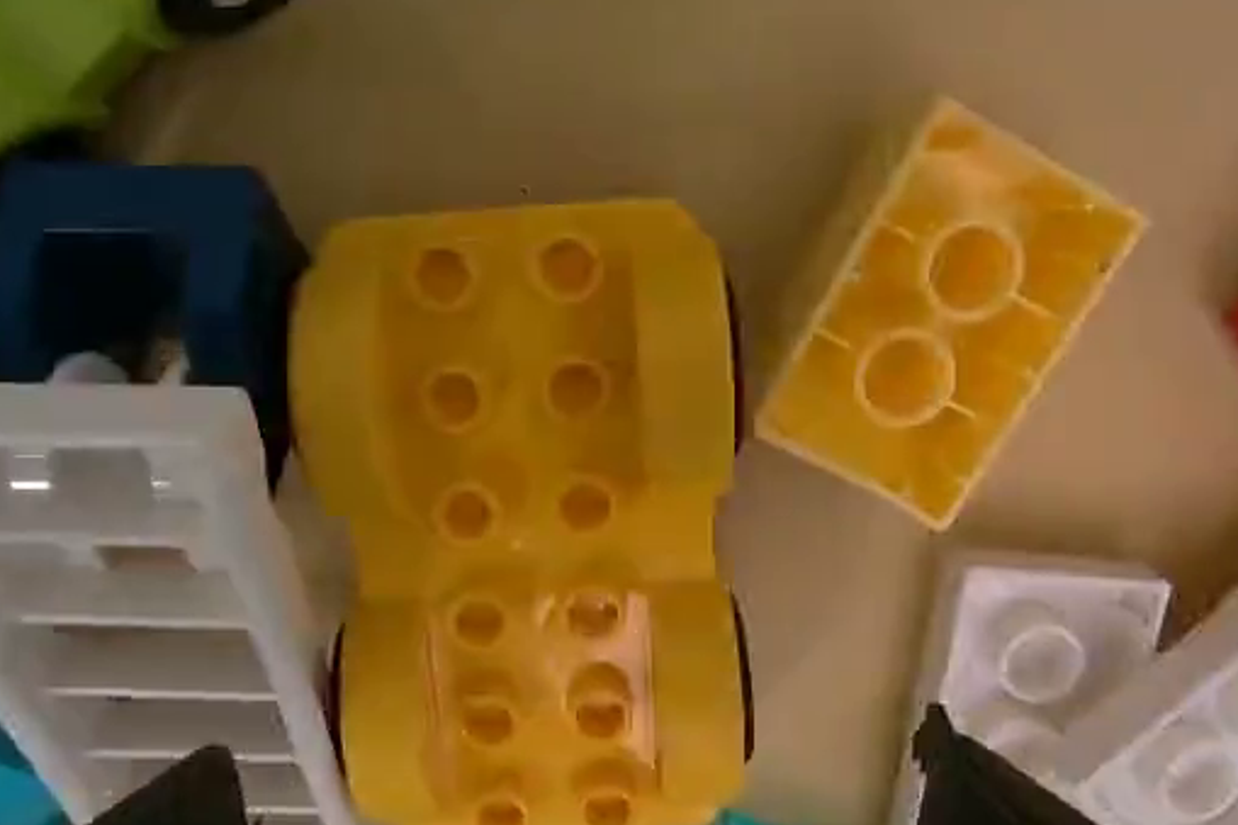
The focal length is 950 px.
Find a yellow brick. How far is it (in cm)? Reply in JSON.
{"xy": [949, 315], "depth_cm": 12.5}
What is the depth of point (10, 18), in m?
0.118
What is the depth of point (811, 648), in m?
0.161
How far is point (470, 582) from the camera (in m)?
0.134
